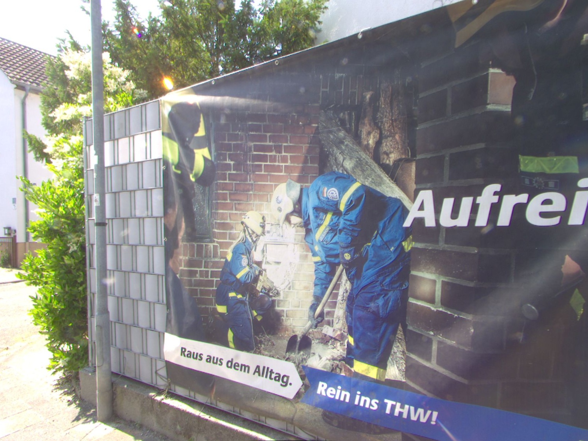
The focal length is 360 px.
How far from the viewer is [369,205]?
166 centimetres

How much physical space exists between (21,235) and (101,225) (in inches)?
532

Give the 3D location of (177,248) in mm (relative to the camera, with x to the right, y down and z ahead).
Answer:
(-802, 186, 2468)

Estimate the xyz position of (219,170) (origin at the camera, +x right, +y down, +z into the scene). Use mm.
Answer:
(-471, -302, 2271)

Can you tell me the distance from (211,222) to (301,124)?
837 millimetres

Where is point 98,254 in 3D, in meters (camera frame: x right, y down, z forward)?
(-1.49, 0.25, 2.72)

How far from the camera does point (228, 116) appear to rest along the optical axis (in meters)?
2.19

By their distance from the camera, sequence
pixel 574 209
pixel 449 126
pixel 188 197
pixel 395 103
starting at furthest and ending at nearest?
pixel 188 197
pixel 395 103
pixel 449 126
pixel 574 209

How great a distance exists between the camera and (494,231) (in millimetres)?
1497

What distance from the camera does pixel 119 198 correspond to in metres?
2.83

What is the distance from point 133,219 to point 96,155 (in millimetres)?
670

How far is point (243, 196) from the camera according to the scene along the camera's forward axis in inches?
86.0

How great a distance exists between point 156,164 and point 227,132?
27.3 inches

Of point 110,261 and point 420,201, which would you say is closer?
point 420,201

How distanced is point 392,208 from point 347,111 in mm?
512

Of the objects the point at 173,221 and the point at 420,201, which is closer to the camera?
the point at 420,201

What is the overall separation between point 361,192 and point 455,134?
51 cm

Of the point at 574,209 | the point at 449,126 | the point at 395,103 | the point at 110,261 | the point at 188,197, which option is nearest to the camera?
the point at 574,209

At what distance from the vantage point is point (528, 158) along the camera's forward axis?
1361mm

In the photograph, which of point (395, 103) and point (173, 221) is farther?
point (173, 221)

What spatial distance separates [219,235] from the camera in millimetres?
2262

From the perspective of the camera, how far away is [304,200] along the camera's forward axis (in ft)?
6.39

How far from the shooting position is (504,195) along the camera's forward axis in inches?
55.9
